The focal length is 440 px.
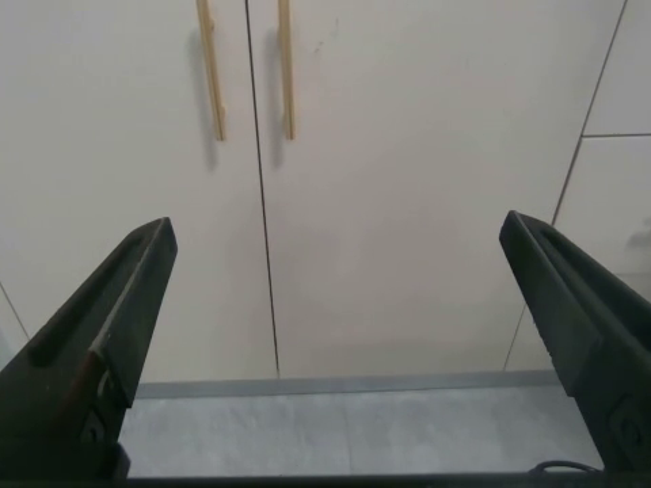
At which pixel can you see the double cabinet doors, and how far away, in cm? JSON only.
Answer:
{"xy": [262, 204], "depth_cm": 57.5}

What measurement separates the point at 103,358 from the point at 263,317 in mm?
616

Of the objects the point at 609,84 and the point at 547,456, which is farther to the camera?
the point at 547,456

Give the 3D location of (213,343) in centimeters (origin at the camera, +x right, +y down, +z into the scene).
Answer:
(-18.5, 16.3, 71.2)

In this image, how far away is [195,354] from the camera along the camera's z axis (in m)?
0.721

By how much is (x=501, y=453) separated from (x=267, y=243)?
0.560 metres

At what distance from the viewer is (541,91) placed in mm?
520

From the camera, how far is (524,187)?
0.588m

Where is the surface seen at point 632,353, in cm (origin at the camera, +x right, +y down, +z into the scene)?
(5.4, 1.9, 8.0)

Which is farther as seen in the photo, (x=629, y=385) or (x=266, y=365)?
(x=266, y=365)

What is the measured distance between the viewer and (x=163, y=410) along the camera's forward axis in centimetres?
82.0

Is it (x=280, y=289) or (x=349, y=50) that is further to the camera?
(x=280, y=289)

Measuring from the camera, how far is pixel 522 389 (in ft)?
2.870

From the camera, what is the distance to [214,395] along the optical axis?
839 mm

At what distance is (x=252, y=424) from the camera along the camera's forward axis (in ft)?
2.642

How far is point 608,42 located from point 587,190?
0.601ft

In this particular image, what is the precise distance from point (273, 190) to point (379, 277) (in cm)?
20.6

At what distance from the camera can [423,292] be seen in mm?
676
